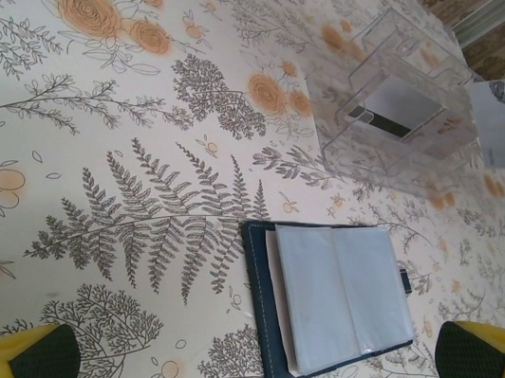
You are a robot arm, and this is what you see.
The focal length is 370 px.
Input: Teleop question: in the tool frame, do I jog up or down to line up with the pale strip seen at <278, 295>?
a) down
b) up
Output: a) down
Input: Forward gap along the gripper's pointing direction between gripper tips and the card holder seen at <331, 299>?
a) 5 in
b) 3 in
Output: a) 5 in
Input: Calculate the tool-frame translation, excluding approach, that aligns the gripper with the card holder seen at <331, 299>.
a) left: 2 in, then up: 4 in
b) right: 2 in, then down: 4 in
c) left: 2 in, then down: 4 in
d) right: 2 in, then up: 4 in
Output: b) right: 2 in, then down: 4 in
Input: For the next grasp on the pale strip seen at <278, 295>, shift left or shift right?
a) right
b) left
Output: a) right
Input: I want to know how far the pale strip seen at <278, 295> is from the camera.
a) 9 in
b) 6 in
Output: a) 9 in
